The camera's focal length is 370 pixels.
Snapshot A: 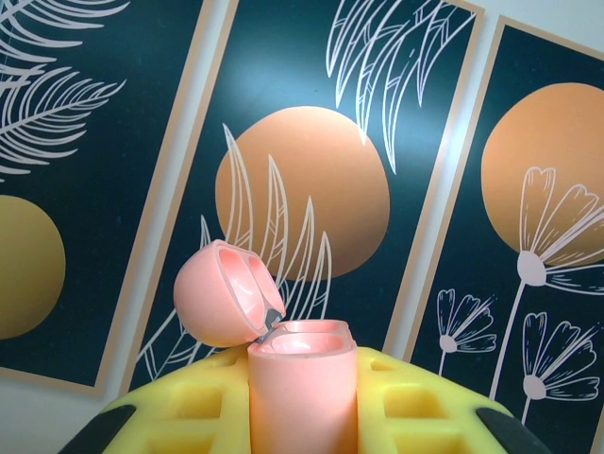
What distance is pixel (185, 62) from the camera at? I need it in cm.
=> 46.6 cm
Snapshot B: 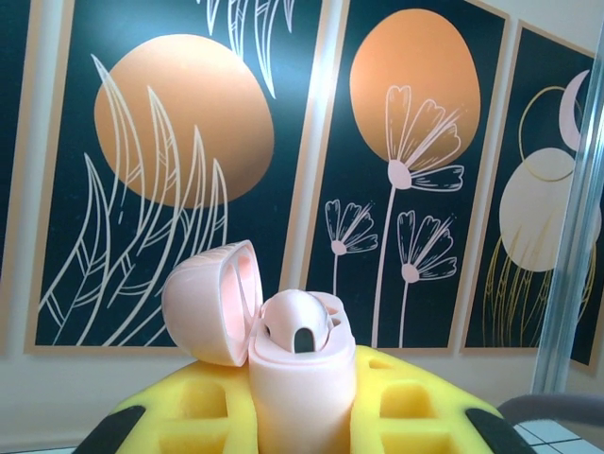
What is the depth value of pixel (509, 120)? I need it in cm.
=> 69.8 cm
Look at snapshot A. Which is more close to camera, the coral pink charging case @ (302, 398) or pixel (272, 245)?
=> The coral pink charging case @ (302, 398)
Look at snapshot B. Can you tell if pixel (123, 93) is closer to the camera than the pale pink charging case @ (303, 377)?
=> No
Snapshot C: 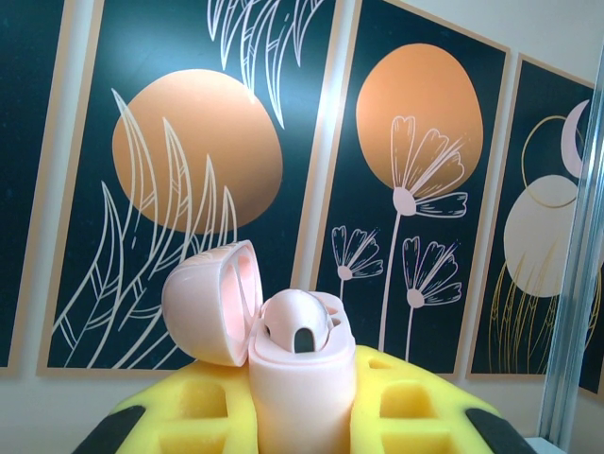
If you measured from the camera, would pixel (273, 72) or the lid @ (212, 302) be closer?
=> The lid @ (212, 302)
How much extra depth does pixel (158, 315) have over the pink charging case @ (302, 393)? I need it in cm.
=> 45.2 cm
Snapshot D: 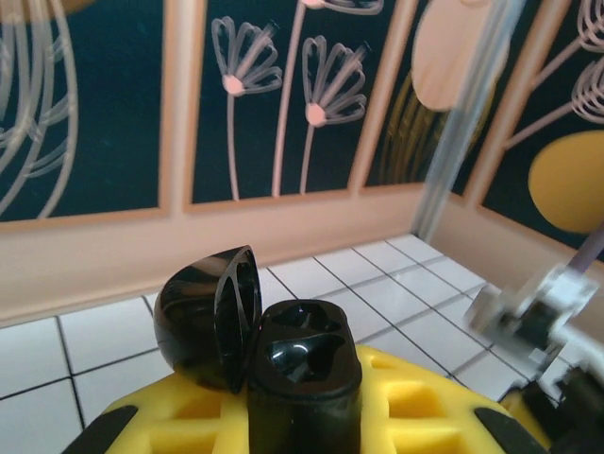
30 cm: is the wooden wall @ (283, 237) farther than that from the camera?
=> Yes
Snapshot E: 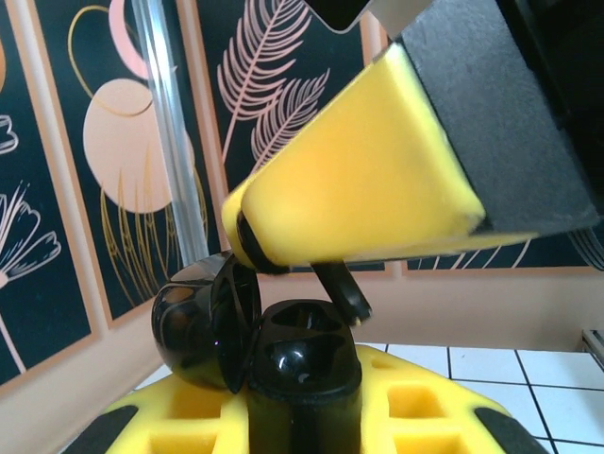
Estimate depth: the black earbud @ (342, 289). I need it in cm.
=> 7.2 cm
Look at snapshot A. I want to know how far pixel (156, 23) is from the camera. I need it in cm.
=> 46.1 cm
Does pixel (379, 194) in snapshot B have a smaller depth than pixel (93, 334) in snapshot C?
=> No
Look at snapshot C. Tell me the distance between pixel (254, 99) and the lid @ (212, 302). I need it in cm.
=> 51.6 cm
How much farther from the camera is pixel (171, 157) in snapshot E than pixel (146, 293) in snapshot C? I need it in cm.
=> 27.8 cm
